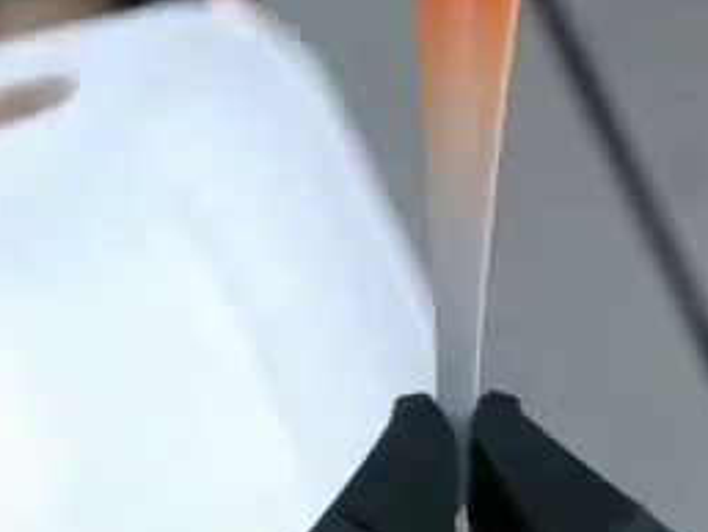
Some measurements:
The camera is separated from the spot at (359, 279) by 19 cm.
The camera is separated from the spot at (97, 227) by 23 cm.
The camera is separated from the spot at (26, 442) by 21 cm.
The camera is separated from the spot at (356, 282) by 19 cm.
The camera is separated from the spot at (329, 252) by 20 cm.
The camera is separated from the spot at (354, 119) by 127 cm.
